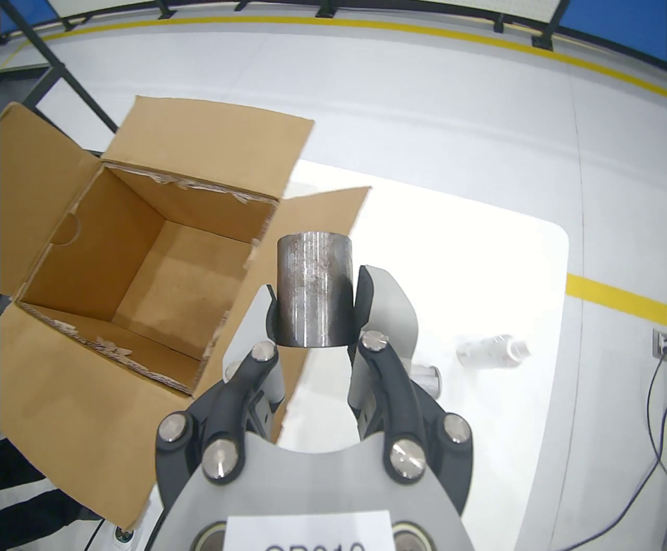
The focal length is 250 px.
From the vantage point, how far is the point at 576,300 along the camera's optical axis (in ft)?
3.21

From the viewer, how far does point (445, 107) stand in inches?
53.82

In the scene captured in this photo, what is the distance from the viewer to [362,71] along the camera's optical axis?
59.85 inches

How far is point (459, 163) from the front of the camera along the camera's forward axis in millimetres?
1234

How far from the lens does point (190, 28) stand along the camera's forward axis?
1.87m

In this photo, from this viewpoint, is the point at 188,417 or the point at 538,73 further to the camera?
the point at 538,73

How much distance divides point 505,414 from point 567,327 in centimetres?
93.2

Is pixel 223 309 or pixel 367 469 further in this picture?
pixel 223 309

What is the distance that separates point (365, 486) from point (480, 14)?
2497mm

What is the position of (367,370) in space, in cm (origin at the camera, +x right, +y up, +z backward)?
(1.3, -3.2, -8.1)

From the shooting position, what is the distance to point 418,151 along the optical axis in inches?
50.52

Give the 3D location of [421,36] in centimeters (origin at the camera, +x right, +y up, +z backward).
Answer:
(64.0, 158.8, -158.3)

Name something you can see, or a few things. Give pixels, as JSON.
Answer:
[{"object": "small clear plastic bottle", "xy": [492, 351]}, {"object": "silver flanged metal fitting", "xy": [428, 379]}]

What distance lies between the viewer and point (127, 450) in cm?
21.1

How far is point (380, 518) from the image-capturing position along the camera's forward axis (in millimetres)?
47

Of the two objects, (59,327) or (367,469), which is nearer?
(367,469)

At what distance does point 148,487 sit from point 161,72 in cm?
242.4

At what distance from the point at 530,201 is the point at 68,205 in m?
1.56
